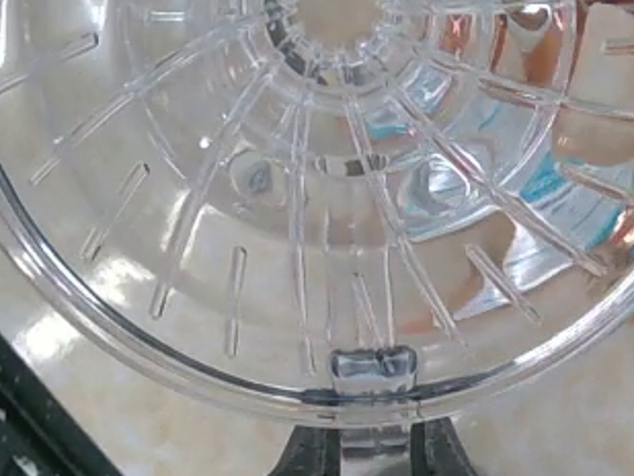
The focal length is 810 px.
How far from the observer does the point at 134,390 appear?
0.378 m

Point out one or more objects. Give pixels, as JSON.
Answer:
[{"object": "clear cup", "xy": [333, 76]}]

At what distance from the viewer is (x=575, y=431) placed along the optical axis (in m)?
0.390

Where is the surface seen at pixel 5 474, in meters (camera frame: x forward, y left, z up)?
(0.373, 0.141, -0.108)

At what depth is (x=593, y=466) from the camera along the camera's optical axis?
1.283 feet

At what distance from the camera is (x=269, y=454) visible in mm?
382

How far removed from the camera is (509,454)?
0.389 m

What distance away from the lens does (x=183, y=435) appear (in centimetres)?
37.9

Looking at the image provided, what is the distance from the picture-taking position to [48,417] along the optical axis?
37.6cm

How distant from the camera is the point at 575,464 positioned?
0.391 meters
